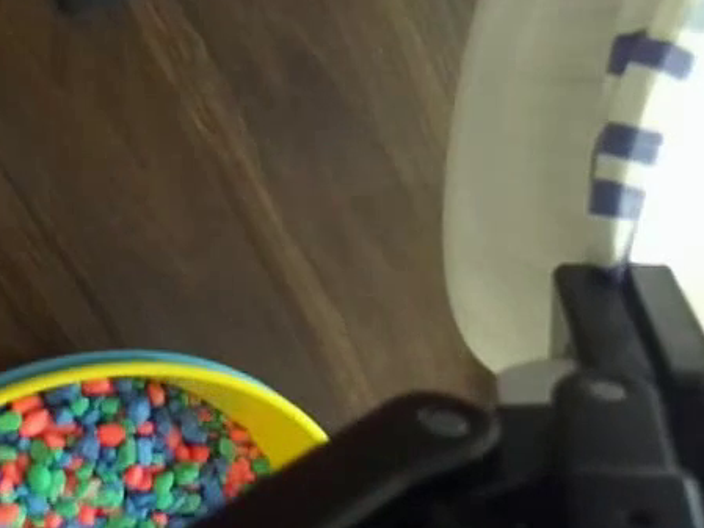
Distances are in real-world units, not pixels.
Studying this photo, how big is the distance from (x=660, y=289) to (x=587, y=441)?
4.4 cm

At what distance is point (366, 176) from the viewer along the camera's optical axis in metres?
0.41

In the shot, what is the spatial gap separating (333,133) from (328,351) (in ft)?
0.27

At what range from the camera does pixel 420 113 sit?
41.1 cm

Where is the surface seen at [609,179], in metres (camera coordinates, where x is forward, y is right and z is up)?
(0.159, 0.036, 0.012)

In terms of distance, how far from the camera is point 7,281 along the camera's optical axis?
35.5 cm

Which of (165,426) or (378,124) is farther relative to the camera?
(378,124)

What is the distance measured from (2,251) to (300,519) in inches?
10.55

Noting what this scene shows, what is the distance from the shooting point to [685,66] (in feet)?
0.51

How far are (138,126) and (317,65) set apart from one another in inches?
2.53

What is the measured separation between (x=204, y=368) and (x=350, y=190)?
0.364ft

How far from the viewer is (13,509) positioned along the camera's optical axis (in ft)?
1.02

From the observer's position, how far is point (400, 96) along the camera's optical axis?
40.5cm

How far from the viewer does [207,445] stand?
35.0 centimetres

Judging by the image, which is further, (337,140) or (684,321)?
(337,140)

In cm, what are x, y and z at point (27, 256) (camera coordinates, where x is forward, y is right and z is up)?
(35.6, -9.8, 0.3)

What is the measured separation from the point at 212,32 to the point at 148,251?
73 mm

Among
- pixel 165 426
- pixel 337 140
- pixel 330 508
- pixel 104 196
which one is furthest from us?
pixel 337 140

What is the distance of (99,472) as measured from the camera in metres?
0.32

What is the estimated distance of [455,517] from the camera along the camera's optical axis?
0.393 ft

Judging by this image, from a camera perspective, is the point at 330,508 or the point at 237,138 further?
the point at 237,138

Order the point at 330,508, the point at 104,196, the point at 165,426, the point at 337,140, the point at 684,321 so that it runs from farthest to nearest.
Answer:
the point at 337,140
the point at 104,196
the point at 165,426
the point at 684,321
the point at 330,508

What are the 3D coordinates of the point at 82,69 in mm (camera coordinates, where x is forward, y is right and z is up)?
(346, -80, 58)
